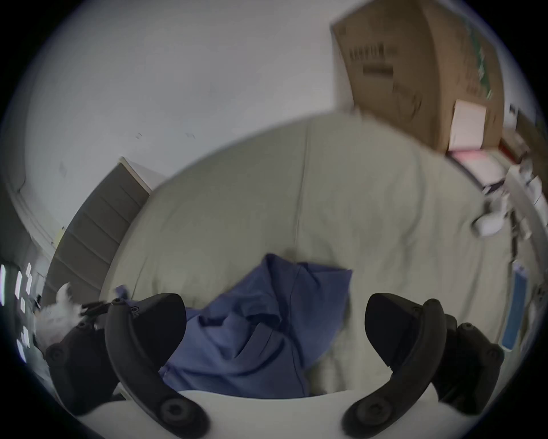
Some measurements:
Depth to the surface at (146, 239), please. Use meters. Leave out the unit.
0.467
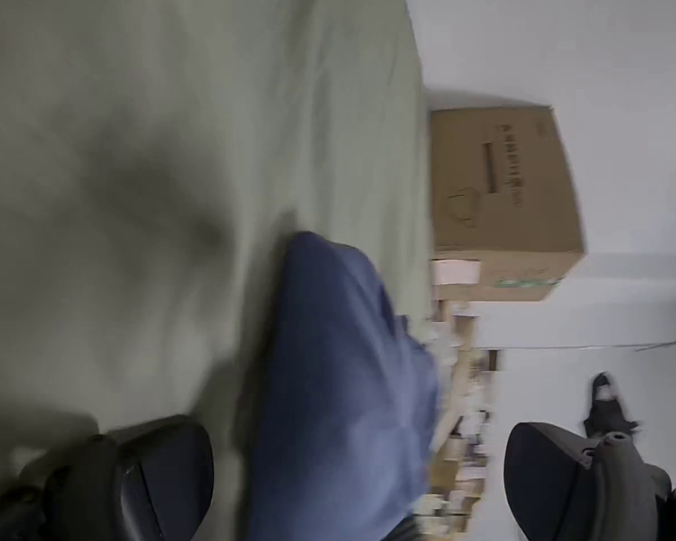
Depth to the surface at (439, 234), please. Use meters. Leave out the unit.
0.921
